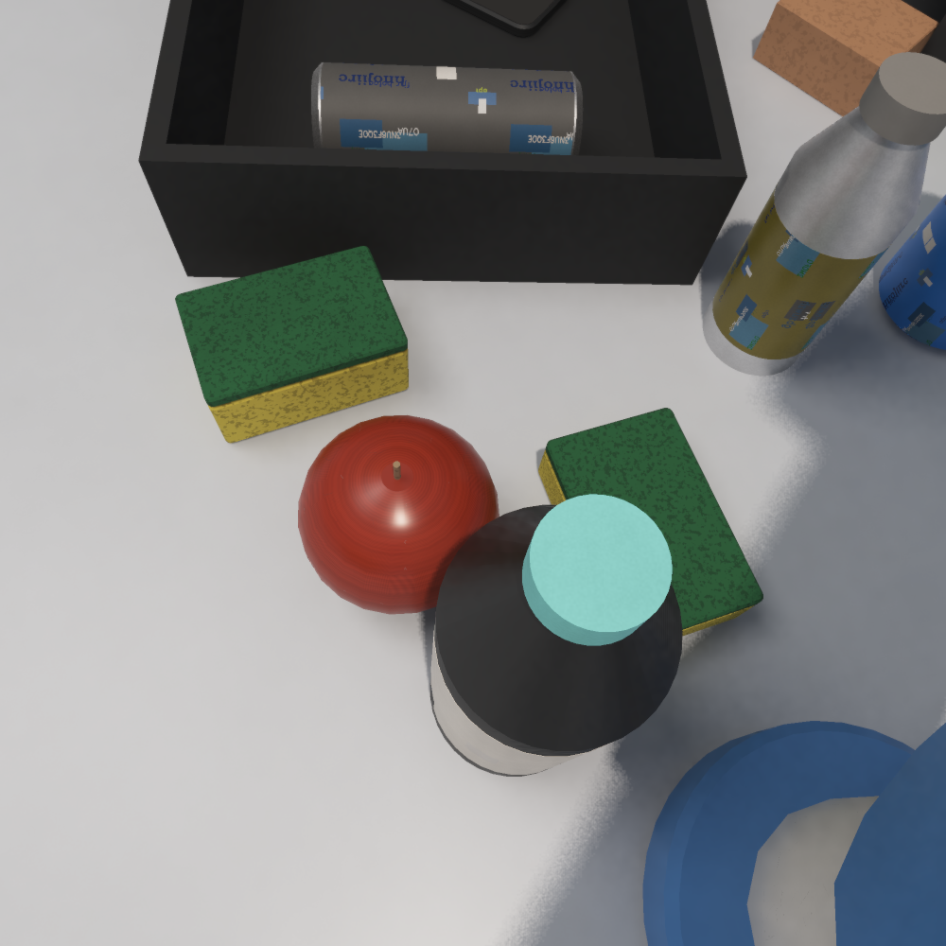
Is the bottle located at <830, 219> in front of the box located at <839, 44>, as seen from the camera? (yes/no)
yes
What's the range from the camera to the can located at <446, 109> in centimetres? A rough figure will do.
38
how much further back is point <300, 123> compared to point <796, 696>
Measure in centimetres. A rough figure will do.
11
